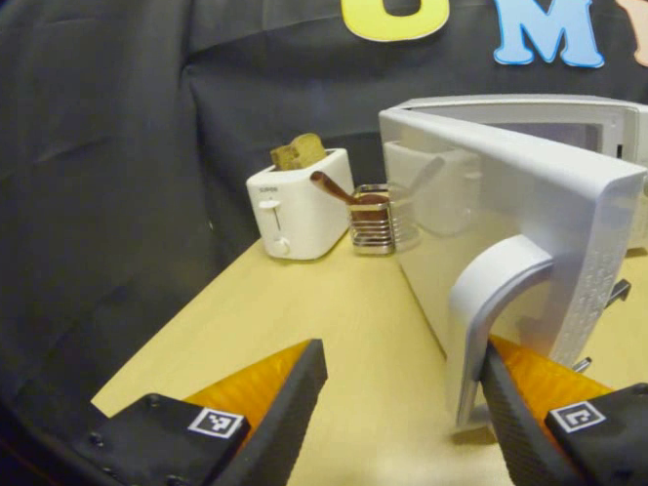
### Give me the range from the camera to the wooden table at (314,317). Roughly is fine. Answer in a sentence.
The depth of the wooden table at (314,317) is 43 cm.

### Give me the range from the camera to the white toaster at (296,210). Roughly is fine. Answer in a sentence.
The depth of the white toaster at (296,210) is 52 cm.

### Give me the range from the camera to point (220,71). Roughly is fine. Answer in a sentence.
The depth of point (220,71) is 78 cm.

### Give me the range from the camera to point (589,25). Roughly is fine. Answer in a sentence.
The depth of point (589,25) is 43 cm.

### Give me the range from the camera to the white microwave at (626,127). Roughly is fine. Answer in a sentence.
The depth of the white microwave at (626,127) is 25 cm.

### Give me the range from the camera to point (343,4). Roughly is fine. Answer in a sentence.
The depth of point (343,4) is 62 cm.

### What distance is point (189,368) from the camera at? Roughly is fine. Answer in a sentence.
The distance between the lens and point (189,368) is 36 cm.

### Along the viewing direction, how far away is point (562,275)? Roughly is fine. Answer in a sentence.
Seen from the camera, point (562,275) lies at a depth of 9 cm.

